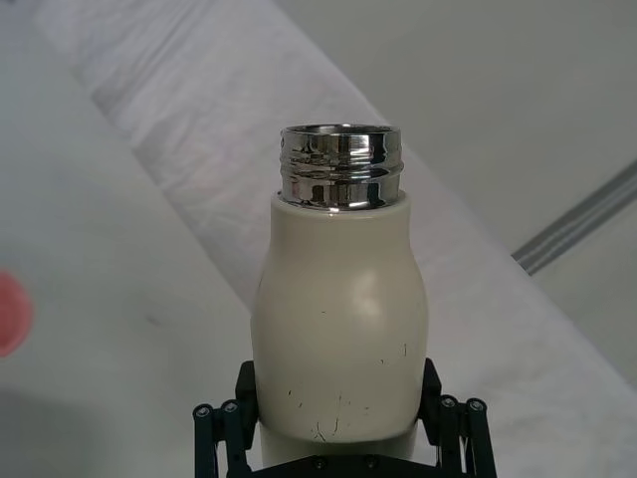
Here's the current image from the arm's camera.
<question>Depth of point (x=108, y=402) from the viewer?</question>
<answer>30.3 cm</answer>
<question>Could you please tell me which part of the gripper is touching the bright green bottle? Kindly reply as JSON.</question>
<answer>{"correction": "The bottle is cream or off-white, not bright green.", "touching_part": "the black fingers on either side of it"}</answer>
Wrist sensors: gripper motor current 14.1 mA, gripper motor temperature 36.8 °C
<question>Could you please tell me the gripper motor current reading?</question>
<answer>The gripper motor current is 14.1 mA.</answer>
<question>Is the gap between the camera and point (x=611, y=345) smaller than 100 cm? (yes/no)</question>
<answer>yes</answer>
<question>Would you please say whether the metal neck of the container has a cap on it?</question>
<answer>No, the metal neck is uncapped.</answer>
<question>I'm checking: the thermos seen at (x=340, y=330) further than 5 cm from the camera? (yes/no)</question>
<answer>yes</answer>
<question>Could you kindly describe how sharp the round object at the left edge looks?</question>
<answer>Blurry and out of focus.</answer>
